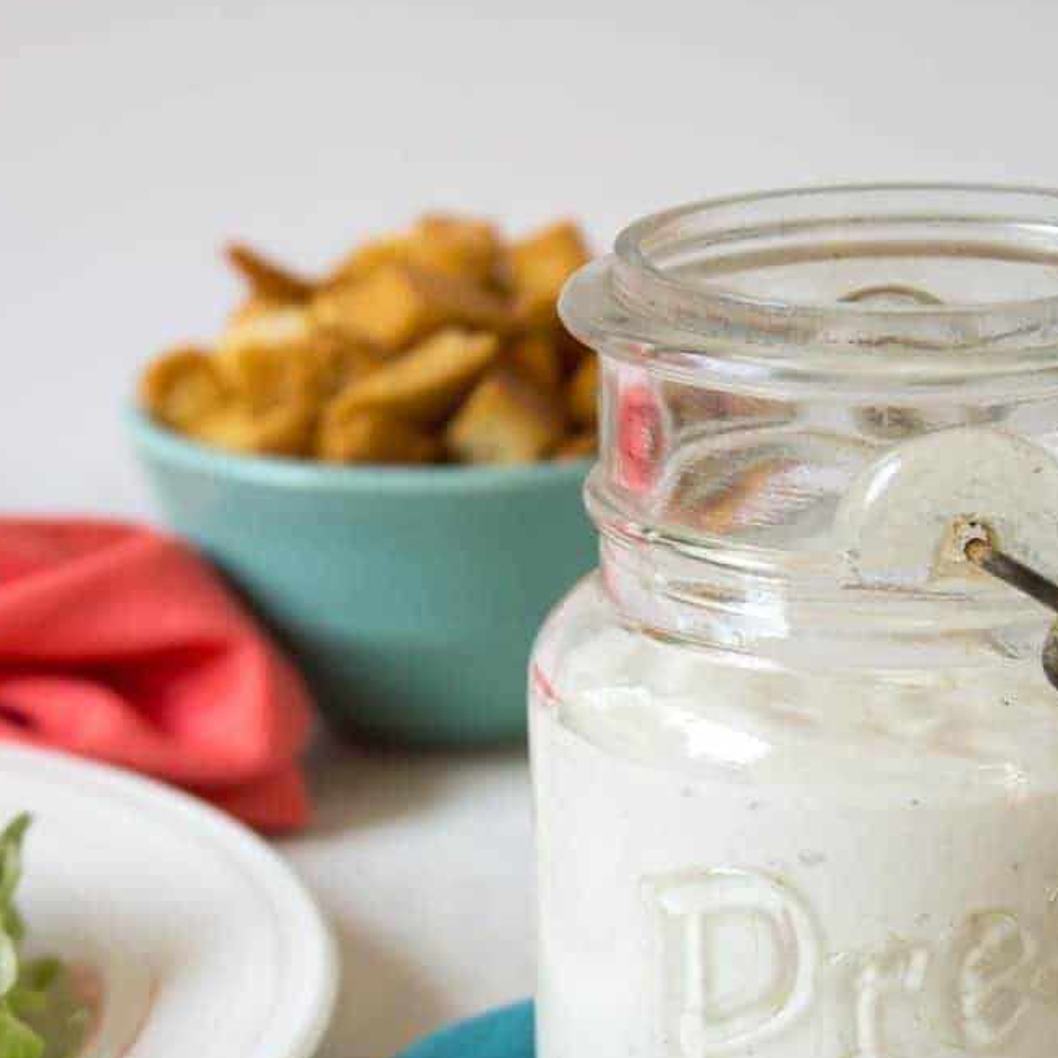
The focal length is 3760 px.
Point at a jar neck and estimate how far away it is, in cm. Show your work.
Location: (799, 606)
Edges: (601, 574), (1040, 642)
Size in the image = sqrt((1040 - 601)**2 + (642 - 574)**2) = 444 px
Physical size ~ 5.2 cm
Distance = focal length * physical size / size in the image = 3760 * 5.2 / 444 = 44.0 cm
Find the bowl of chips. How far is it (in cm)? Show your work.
Location: (391, 469)
Edges: (370, 242), (417, 742)
Size in the image = sqrt((417 - 370)**2 + (742 - 242)**2) = 502 px
Physical size ~ 8.7 cm
Distance = focal length * physical size / size in the image = 3760 * 8.7 / 502 = 65.2 cm
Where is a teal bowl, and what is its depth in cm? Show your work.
Location: (388, 574)
Edges: (146, 473), (535, 632)
Size in the image = sqrt((535 - 146)**2 + (632 - 473)**2) = 420 px
Physical size ~ 7.3 cm
Distance = focal length * physical size / size in the image = 3760 * 7.3 / 420 = 65.4 cm
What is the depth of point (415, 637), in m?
0.66
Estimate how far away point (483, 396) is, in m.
0.64
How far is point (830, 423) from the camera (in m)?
0.44
